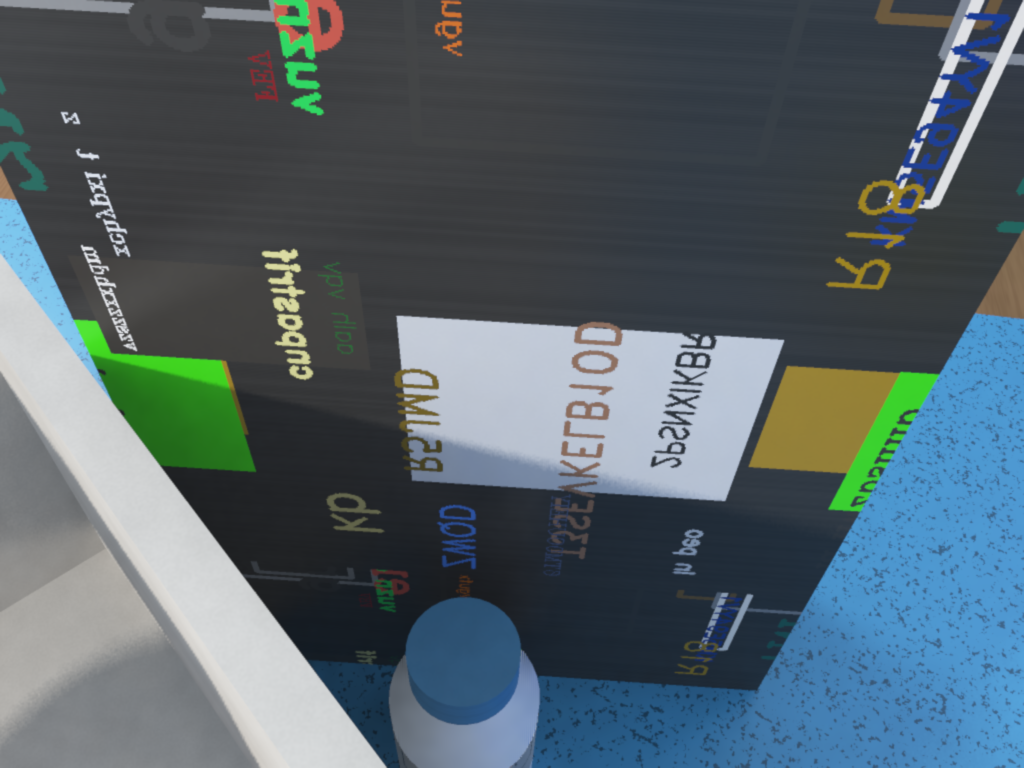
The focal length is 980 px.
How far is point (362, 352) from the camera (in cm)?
22.0
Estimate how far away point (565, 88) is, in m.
0.164
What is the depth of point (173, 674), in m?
0.350
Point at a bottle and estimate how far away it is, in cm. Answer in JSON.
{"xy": [464, 691], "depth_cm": 24.9}
